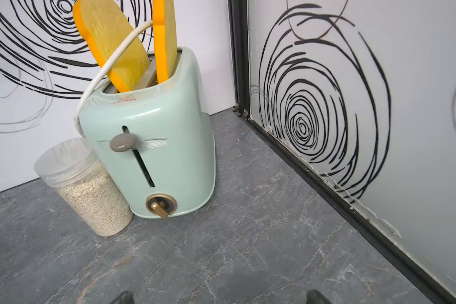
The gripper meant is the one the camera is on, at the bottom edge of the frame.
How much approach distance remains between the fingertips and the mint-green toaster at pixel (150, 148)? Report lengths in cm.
14.0
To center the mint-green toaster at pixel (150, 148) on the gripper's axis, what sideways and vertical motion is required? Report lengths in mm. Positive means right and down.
[-75, -22]
